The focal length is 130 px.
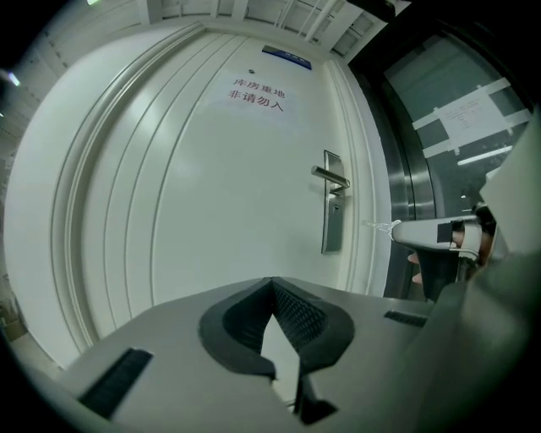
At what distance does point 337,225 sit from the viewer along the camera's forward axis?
1.170 ft

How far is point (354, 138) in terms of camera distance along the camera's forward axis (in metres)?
0.395

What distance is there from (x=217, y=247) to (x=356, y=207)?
410mm

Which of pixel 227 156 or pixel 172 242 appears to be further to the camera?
pixel 227 156

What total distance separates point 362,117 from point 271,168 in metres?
0.525

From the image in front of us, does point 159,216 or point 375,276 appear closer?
point 159,216

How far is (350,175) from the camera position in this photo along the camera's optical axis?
379mm

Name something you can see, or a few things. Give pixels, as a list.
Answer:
- blue plate (286, 57)

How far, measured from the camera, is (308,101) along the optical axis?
0.393m

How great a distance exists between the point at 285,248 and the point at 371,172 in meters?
0.407

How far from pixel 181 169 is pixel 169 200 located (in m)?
0.078

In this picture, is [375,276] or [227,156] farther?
[375,276]

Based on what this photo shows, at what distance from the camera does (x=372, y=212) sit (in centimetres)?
36.0

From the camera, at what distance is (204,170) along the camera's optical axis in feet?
0.886

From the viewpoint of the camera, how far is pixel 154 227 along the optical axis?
22.5 cm

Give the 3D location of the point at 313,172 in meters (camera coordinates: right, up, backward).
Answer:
(0.099, 0.104, -0.290)

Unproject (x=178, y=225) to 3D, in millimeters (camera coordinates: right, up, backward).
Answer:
(-204, -20, -244)

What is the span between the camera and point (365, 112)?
478 millimetres
